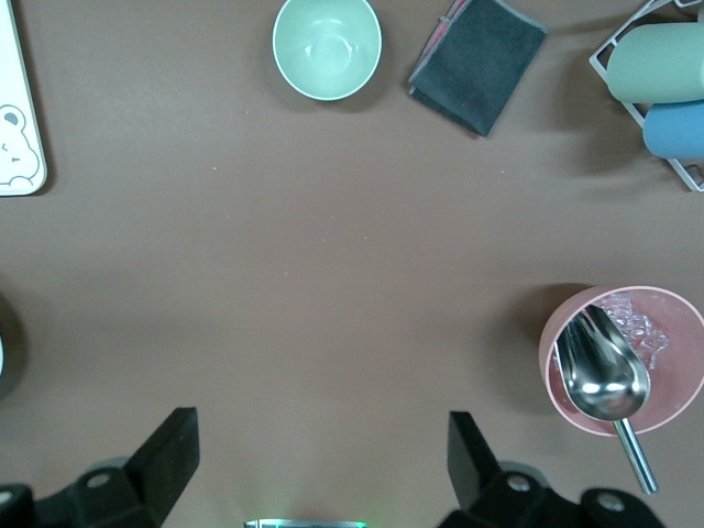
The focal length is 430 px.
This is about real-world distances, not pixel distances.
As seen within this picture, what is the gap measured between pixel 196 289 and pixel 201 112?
23.2 cm

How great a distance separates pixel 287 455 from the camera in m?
0.638

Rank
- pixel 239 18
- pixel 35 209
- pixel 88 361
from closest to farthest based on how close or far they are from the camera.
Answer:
pixel 239 18 < pixel 35 209 < pixel 88 361

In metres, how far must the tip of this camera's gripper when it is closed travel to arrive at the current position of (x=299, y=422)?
0.499

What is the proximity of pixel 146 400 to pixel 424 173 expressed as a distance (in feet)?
1.681

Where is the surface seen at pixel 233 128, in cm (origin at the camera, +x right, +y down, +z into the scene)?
(-15.2, -17.3, 53.4)

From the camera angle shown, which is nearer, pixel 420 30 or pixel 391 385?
pixel 420 30

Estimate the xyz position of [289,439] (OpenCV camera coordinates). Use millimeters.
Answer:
(-97, 259, 632)

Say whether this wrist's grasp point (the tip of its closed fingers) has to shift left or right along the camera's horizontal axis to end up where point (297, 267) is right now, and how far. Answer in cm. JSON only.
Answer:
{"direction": "left", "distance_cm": 6.6}

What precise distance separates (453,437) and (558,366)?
0.465m

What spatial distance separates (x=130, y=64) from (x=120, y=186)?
0.151m

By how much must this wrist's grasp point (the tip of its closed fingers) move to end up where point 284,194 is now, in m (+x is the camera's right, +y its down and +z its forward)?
(-0.080, -0.153, 0.389)

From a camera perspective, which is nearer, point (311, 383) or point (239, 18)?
point (239, 18)

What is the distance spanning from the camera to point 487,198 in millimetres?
551

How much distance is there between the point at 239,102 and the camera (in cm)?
52.7

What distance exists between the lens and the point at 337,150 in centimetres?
53.9

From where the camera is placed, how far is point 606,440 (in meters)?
0.626

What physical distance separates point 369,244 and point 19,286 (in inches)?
19.26

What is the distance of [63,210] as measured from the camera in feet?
1.839

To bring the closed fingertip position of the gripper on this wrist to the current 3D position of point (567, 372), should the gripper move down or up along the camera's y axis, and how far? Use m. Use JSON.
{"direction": "down", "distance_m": 0.076}

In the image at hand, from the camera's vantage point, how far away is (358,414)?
62.2 centimetres

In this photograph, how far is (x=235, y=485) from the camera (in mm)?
651

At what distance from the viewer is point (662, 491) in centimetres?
63.9

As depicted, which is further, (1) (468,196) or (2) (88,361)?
(2) (88,361)

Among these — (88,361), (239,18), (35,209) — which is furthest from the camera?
(88,361)

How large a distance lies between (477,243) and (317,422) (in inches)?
13.62

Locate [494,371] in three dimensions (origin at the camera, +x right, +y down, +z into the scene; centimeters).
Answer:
(19.9, 15.0, 60.5)
